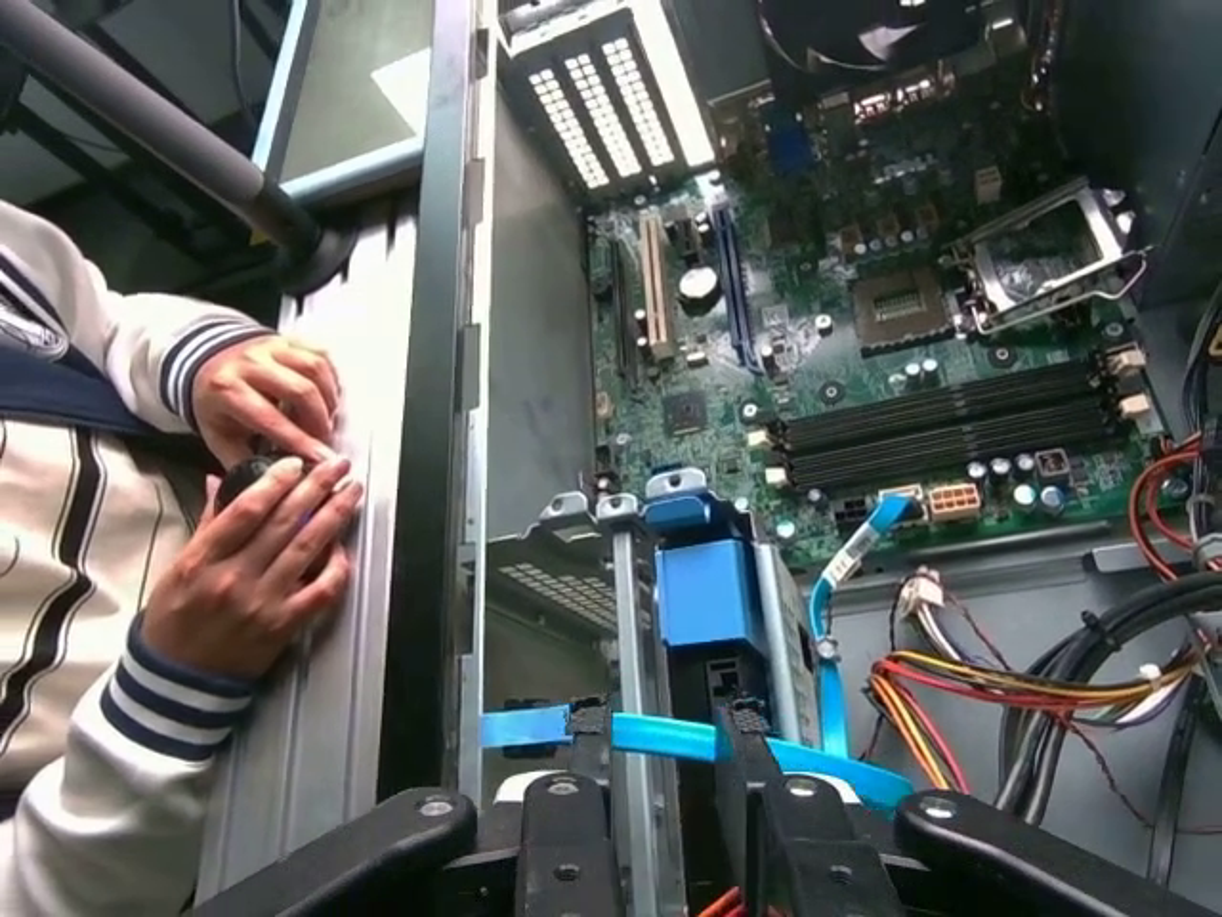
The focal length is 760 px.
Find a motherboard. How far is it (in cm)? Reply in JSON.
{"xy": [858, 323], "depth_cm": 36.8}
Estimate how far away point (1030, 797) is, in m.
0.233
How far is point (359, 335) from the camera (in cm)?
52.8
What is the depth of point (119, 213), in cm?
201.6
